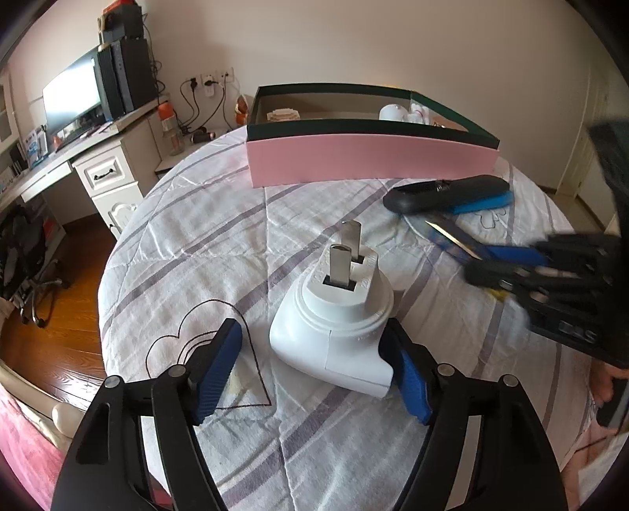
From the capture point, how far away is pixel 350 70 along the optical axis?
3.174 feet

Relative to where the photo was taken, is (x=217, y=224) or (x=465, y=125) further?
(x=465, y=125)

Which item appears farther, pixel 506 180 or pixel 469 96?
pixel 469 96

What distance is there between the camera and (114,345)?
4.09 inches

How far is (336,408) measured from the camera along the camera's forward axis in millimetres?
91

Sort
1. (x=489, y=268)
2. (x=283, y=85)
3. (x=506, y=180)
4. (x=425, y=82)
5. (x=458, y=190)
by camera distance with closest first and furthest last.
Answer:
(x=489, y=268) < (x=458, y=190) < (x=506, y=180) < (x=283, y=85) < (x=425, y=82)

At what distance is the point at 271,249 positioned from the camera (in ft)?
0.505

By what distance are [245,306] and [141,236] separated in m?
0.119

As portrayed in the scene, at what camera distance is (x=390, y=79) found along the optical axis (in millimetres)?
1008

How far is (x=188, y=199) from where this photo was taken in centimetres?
19.4

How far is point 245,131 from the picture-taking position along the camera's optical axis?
30.7cm

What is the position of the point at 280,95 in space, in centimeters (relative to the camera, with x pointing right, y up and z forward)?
(-4.5, 26.3, 32.7)

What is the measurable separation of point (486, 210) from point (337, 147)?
158mm

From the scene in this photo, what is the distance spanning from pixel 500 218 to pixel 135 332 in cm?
30.7

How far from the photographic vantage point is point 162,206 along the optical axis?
7.44 inches

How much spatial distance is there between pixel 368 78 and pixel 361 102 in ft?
3.217

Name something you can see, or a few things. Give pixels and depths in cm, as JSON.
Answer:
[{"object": "bed", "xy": [197, 244], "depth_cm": 15.7}, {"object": "white plug", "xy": [334, 315], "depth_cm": 8.1}]

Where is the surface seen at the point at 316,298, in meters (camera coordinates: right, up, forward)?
(0.003, -0.013, 0.080)
